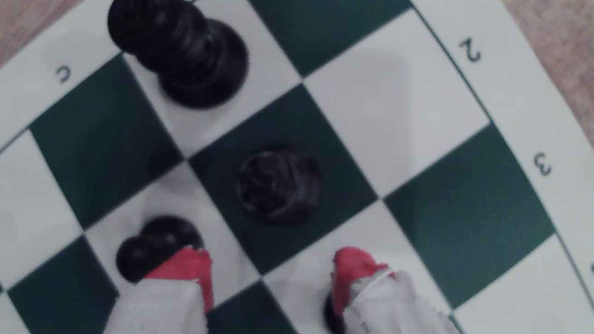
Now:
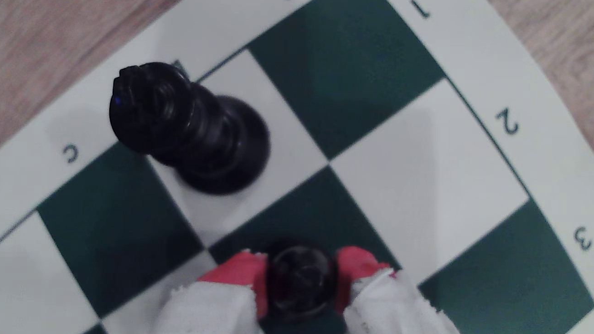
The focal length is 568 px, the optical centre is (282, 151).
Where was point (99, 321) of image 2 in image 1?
[83, 232]
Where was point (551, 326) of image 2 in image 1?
[514, 247]
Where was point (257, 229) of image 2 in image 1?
[233, 141]
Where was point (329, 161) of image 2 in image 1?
[302, 79]
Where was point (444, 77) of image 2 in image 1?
[411, 7]
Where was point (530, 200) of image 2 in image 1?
[491, 124]
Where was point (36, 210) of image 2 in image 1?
[28, 128]
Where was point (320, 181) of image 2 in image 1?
[293, 97]
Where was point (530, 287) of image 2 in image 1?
[492, 207]
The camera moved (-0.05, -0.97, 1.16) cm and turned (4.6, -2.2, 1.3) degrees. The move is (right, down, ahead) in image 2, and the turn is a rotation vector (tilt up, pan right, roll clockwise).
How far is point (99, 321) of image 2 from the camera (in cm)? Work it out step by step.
Same point in image 1: (83, 232)
Lens distortion: too large to triangulate
Depth by eye ≈ 14.0 cm
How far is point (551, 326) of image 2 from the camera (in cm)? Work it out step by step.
Same point in image 1: (514, 247)
Lens distortion: too large to triangulate
Depth by eye ≈ 12.3 cm
